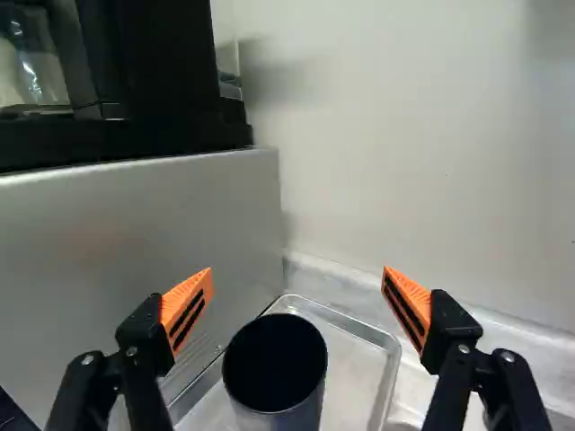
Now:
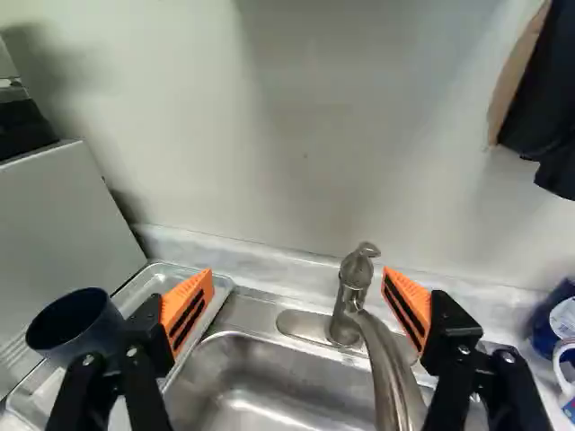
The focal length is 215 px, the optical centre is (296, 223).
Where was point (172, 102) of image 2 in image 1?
[387, 113]
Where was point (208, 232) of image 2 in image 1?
[364, 268]
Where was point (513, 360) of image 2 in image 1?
on the gripper
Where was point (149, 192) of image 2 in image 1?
[306, 213]
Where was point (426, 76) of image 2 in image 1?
out of view
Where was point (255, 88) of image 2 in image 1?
[530, 90]
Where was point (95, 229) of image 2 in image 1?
[261, 242]
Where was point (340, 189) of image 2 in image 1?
out of view
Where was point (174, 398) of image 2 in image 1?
out of view
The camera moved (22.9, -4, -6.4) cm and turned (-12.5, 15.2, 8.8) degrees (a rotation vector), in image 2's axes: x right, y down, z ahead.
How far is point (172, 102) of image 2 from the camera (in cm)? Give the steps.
Match in image 1: (387, 113)
Lens distortion: small
With the camera's turn undone = (387, 113) rotated by (12.5, -15.2, -8.8) degrees = (311, 46)
Shift in x = 311 - 172 = 139 px
Pixels from centre = 311 - 296 = 15 px
Depth = (focal length * move right - pixels from centre * move ahead) / shift = (215 * 22.9 - 15 * (-6.4)) / 139 = (4923.5 - (-96)) / 139 = 5019.5 / 139 = 36.1 cm
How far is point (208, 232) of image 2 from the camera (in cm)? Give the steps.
Match in image 1: (364, 268)
Lens distortion: small
With the camera's turn undone = (364, 268) rotated by (12.5, -15.2, -8.8) degrees = (306, 213)
Shift in x = 306 - 208 = 98 px
Pixels from centre = 306 - 296 = 10 px
Depth = (focal length * move right - pixels from centre * move ahead) / shift = (215 * 22.9 - 10 * (-6.4)) / 98 = (4923.5 - (-64)) / 98 = 4987.5 / 98 = 50.9 cm
